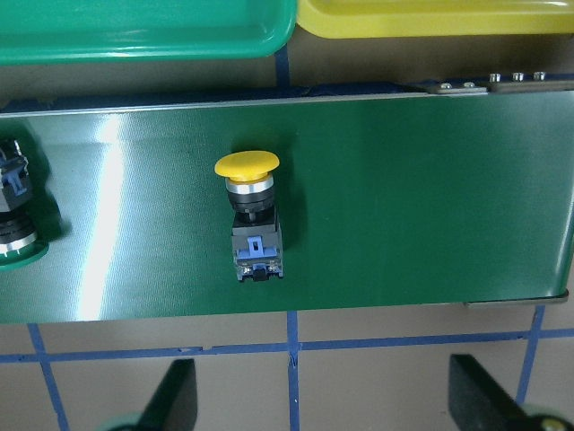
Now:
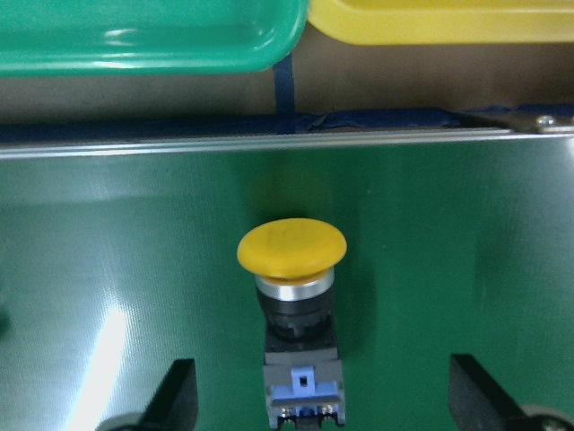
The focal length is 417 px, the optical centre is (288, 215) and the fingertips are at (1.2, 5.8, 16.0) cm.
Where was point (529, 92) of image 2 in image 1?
[453, 70]
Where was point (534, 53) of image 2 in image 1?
[454, 43]
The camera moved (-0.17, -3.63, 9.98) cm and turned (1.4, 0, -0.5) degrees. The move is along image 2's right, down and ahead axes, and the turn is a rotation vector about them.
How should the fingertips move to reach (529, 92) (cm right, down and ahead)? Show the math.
Match in image 1: (453, 70)
Lens distortion: small
With the camera's turn undone = (453, 70) rotated by (-1.4, 0, 0.5) degrees = (453, 83)
Disparity in x = 453 − 529 = -76 px
Pixels from centre = 453 − 288 = 165 px
Depth = (focal length × move right − pixels from centre × move ahead) ÷ disparity = (417 × (-0.17) − 165 × 9.98) ÷ (-76) = (-70.89 − 1646.7) ÷ (-76) = -1717.59 ÷ (-76) = 22.6 cm
Right of the camera = (x − centre x) × depth ÷ focal length = (529 − 288) × 22.6 ÷ 417 = 13.1 cm
Down from the camera = (y − centre y) × depth ÷ focal length = (92 − 215) × 22.6 ÷ 417 = -6.7 cm
From the fingertips = (right, down, depth) − fingertips = (13.1, -6.7, 22.6) − (1.2, 5.8, 16.0) = (11.9, -12.5, 6.6) cm
Between the fingers? no
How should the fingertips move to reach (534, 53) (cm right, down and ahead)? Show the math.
Match in image 1: (454, 43)
Lens distortion: small
With the camera's turn undone = (454, 43) rotated by (-1.4, 0, 0.5) degrees = (454, 56)
Disparity in x = 454 − 534 = -80 px
Pixels from centre = 454 − 288 = 166 px
Depth = (focal length × move right − pixels from centre × move ahead) ÷ disparity = (417 × (-0.17) − 166 × 9.98) ÷ (-80) = (-70.89 − 1656.68) ÷ (-80) = -1727.57 ÷ (-80) = 21.6 cm
Right of the camera = (x − centre x) × depth ÷ focal length = (534 − 288) × 21.6 ÷ 417 = 12.7 cm
Down from the camera = (y − centre y) × depth ÷ focal length = (53 − 215) × 21.6 ÷ 417 = -8.4 cm
From the fingertips = (right, down, depth) − fingertips = (12.7, -8.4, 21.6) − (1.2, 5.8, 16.0) = (11.5, -14.2, 5.6) cm
Between the fingers? no
